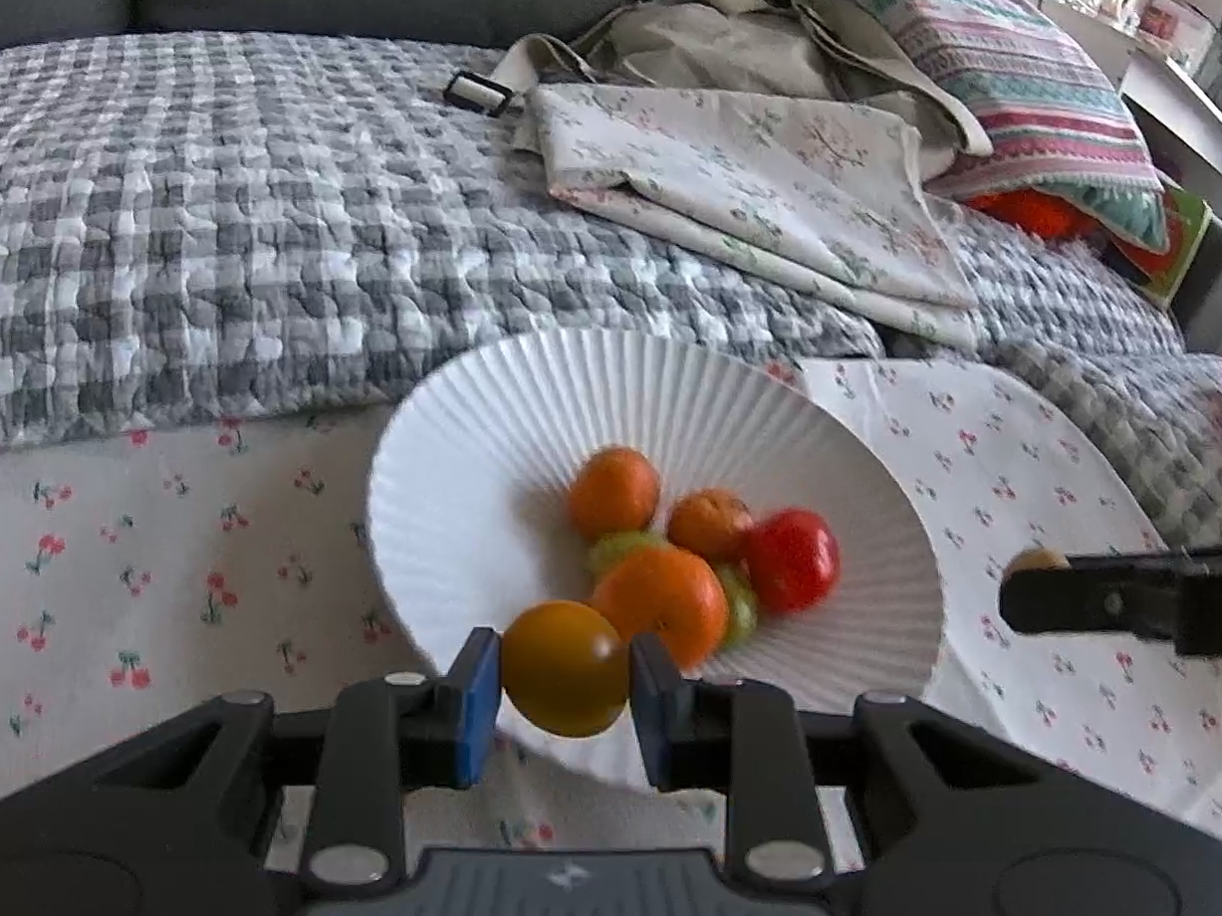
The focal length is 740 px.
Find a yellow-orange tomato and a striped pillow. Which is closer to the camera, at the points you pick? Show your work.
Yellow-orange tomato: at (567, 667), depth: about 14.2 cm
Striped pillow: at (1025, 63), depth: about 53.1 cm
Comparison: 14.2 < 53.1
Closer to the camera: yellow-orange tomato
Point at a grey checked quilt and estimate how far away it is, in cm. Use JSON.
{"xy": [128, 222], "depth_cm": 27.7}
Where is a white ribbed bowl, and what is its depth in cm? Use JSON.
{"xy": [477, 441], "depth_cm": 27.8}
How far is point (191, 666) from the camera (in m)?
0.213
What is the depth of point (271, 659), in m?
0.222
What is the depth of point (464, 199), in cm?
36.2
